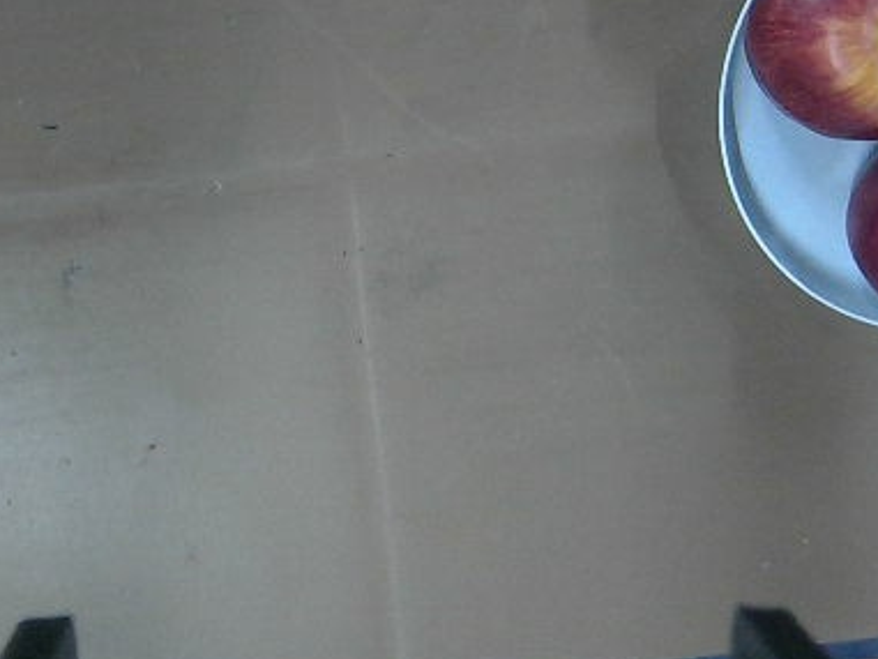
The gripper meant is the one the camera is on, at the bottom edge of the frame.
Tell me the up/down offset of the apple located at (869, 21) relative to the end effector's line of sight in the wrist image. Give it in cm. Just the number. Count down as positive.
-12
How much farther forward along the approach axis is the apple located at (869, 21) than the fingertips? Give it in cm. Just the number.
22
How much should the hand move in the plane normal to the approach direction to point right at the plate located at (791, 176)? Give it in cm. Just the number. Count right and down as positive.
18, -6
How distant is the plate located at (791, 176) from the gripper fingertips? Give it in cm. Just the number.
34
